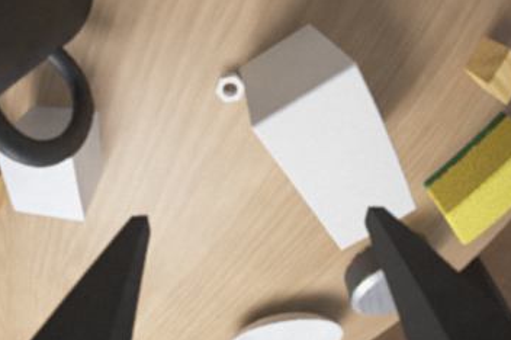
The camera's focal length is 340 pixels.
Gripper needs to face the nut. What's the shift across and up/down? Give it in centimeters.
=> left by 0.7; up by 0.6
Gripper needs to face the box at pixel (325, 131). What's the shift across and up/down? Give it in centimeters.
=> right by 2.6; up by 1.4
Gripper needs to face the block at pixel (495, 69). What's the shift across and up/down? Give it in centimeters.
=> right by 14.7; up by 3.4
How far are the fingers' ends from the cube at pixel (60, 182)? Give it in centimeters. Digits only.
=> 10.7
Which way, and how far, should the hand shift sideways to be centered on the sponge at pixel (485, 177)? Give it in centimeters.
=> right by 16.3
